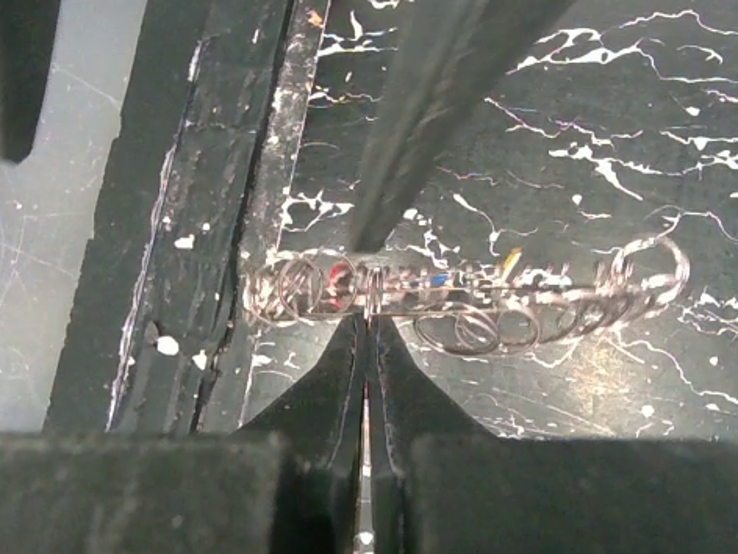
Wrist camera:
Relative to the surface at (x=504, y=235), the surface at (x=63, y=287) is further back by 7 centimeters.
Relative to the surface at (x=558, y=500), the surface at (x=252, y=409) is further back by 40 centimeters.
Relative to the surface at (x=723, y=489), the surface at (x=619, y=230) is further back by 35 centimeters.
The surface at (x=213, y=424) is at a depth of 44 centimeters.
In the real scene, the surface at (x=619, y=230) and the surface at (x=558, y=500) are separated by 38 centimeters, point to point.
distance from the surface at (x=63, y=287) to the surface at (x=723, y=489) is roughly 51 centimeters
